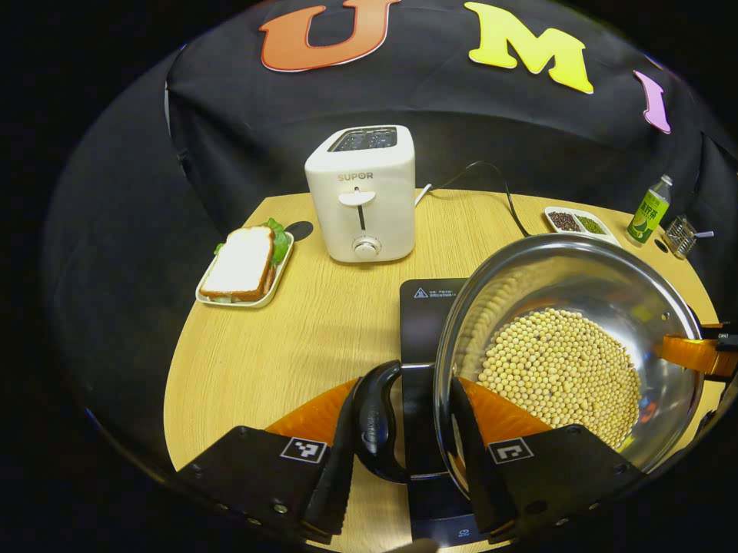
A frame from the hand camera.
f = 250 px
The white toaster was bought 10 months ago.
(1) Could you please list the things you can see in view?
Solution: In view are a toaster, a sandwich on a plate, a metal pot of round pale beans, a black cooktop, a small divided dish, a green-labelled bottle, a wire mesh item, coloured letters and gripper fingers.
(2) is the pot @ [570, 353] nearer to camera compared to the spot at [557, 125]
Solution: yes
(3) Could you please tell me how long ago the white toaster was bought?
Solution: The white toaster was bought 10 months ago.
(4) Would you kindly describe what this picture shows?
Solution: The picture shows a gripper holding the handle of a metal pot full of small, round, pale yellow beans on a table, with a white toaster and a sandwich nearby.
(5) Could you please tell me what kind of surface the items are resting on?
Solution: The items are resting on a light wood-coloured table with a black cloth backdrop behind it.
